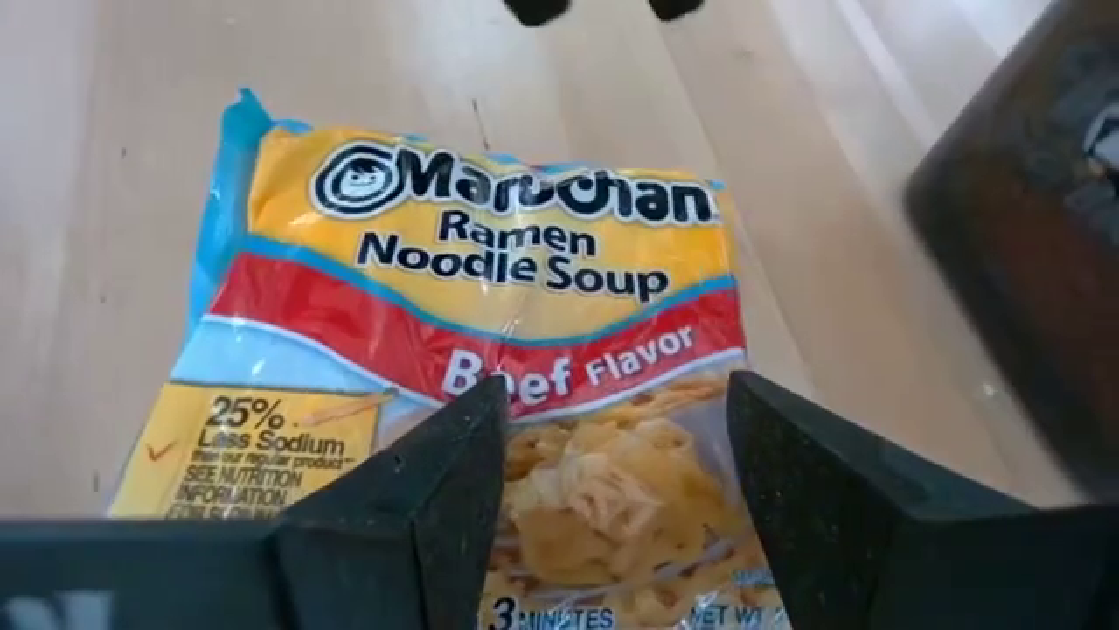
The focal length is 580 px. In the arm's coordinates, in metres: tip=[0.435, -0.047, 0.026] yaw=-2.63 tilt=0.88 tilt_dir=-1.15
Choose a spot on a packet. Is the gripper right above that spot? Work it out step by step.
Packet: at (492, 352)
Where the gripper would land: (615, 411)
Error right in the picture ≈ -0.024 m
Error up in the picture ≈ 0.010 m
Picture right, in the arm's axes = (cos(yaw), sin(yaw)) = (cos(-2.63), sin(-2.63)) = (-0.872, -0.490)
Picture up, in the arm's axes = (-sin(yaw), cos(yaw)) = (0.490, -0.872)
Move = error right × picture right + error up × picture up = -0.024 × (-0.872, -0.490) + 0.010 × (0.490, -0.872) = (0.026, 0.003) m
Target = tip + move = (0.435, -0.047) + (0.026, 0.003) = (0.461, -0.044) m
Length of the move = √(0.026² + 0.003²) = 0.026 m
Lined up (within 0.02 m)? 0.026 ≥ 0.02, so no
